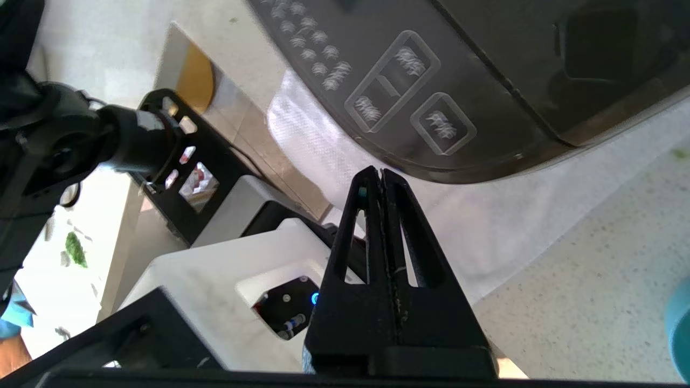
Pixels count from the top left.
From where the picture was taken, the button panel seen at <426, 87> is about 150 mm away.
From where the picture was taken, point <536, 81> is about 126 mm away.
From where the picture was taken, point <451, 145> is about 153 mm away.
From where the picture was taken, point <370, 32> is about 157 mm away.
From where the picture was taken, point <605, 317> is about 299 mm away.
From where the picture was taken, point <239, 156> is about 440 mm away.
